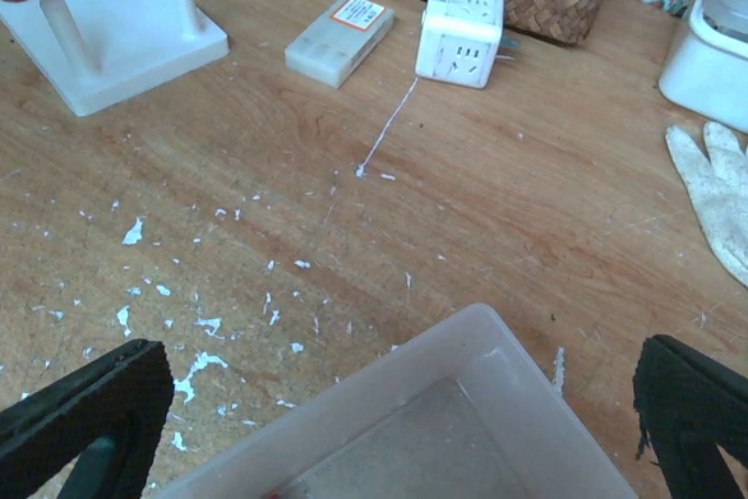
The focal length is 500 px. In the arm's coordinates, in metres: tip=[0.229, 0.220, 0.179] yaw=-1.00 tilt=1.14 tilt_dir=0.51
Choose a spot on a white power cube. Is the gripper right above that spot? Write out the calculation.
White power cube: pixel (462, 19)
Spot straight below the gripper: (359, 486)
Error right in the picture ≈ 0.054 m
Error up in the picture ≈ 0.284 m
Picture right, in the arm's axes = (cos(yaw), sin(yaw)) = (cos(-1.00), sin(-1.00)) = (0.540, -0.841)
Picture up, in the arm's axes = (-sin(yaw), cos(yaw)) = (0.841, 0.540)
Move = error right × picture right + error up × picture up = 0.054 × (0.540, -0.841) + 0.284 × (0.841, 0.540) = (0.268, 0.108) m
Goal = tip + move = (0.229, 0.220) + (0.268, 0.108) = (0.497, 0.328) m
Distance to move = √(0.268² + 0.108²) = 0.289 m
Lined up (within 0.02 m)? 0.289 ≥ 0.02, so no
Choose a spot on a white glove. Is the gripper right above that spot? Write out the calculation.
White glove: pixel (738, 189)
Spot straight below the gripper: (359, 486)
Error right in the picture ≈ 0.265 m
Error up in the picture ≈ 0.192 m
Picture right, in the arm's axes = (cos(yaw), sin(yaw)) = (cos(-1.00), sin(-1.00)) = (0.540, -0.841)
Picture up, in the arm's axes = (-sin(yaw), cos(yaw)) = (0.841, 0.540)
Move = error right × picture right + error up × picture up = 0.265 × (0.540, -0.841) + 0.192 × (0.841, 0.540) = (0.305, -0.119) m
Goal = tip + move = (0.229, 0.220) + (0.305, -0.119) = (0.534, 0.101) m
Distance to move = √(0.305² + (-0.119)²) = 0.327 m
Lined up (within 0.02 m)? 0.327 ≥ 0.02, so no
